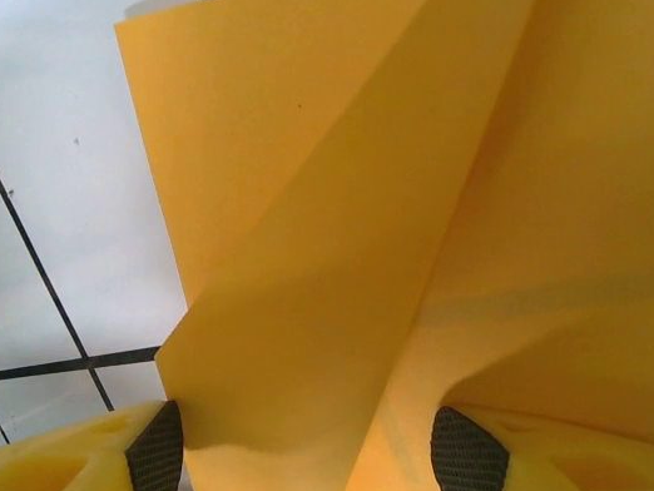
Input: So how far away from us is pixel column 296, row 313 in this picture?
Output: 9.6 centimeters.
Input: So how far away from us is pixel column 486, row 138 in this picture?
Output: 7.1 centimeters.
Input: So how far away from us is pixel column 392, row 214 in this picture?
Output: 8.1 centimeters.
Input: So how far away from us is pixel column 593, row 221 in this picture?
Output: 6.8 centimeters.
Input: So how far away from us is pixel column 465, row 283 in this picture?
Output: 8.0 centimeters.
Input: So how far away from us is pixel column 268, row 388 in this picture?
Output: 10.5 centimeters.
